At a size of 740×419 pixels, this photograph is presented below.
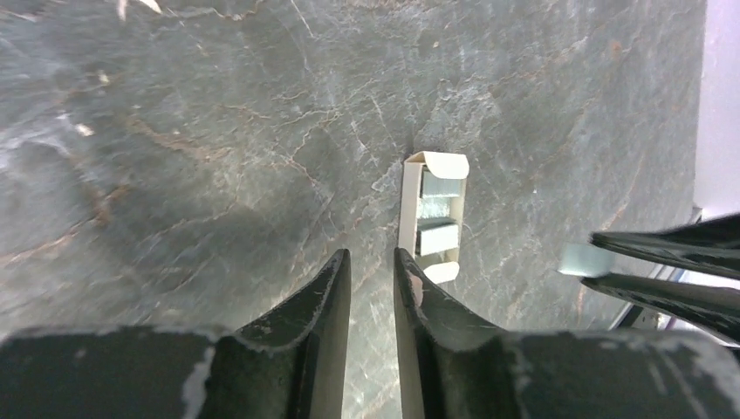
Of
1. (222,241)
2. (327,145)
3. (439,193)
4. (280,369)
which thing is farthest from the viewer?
(439,193)

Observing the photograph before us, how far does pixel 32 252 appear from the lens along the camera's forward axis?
0.335 feet

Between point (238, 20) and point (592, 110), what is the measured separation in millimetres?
273

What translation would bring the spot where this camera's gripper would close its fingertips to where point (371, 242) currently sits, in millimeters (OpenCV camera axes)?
(0, -4, 26)

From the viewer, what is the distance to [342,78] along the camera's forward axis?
0.154 meters

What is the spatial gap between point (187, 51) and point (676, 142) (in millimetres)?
527

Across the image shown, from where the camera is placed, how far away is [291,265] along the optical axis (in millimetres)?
151

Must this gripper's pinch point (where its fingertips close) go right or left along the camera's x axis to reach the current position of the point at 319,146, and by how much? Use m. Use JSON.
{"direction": "left", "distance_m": 0.021}

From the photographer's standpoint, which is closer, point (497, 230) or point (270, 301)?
point (270, 301)

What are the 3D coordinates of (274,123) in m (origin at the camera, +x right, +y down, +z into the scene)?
(-0.037, -0.032, 0.139)

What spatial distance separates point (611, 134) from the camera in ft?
1.060

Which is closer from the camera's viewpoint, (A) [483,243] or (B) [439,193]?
(B) [439,193]

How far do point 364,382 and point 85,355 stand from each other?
17.0 centimetres

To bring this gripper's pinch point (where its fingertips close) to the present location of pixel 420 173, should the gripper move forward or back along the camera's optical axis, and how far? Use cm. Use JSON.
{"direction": "forward", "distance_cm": 2.2}

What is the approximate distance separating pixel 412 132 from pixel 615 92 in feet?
0.781

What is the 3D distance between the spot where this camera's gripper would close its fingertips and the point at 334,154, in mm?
45

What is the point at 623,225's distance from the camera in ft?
1.216

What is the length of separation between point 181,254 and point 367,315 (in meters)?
0.089

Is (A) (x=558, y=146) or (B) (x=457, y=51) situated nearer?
(B) (x=457, y=51)

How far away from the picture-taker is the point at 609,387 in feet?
0.100

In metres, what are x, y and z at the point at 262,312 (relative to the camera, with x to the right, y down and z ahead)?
(-0.044, 0.039, 0.146)

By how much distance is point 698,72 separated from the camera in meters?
0.455

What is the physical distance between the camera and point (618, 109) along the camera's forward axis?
1.064ft

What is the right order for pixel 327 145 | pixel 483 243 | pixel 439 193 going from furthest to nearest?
1. pixel 483 243
2. pixel 439 193
3. pixel 327 145

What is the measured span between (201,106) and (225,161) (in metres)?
0.019

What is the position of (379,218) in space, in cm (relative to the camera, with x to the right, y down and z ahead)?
(0.1, 0.4, 17.6)

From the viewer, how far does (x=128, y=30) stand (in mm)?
108
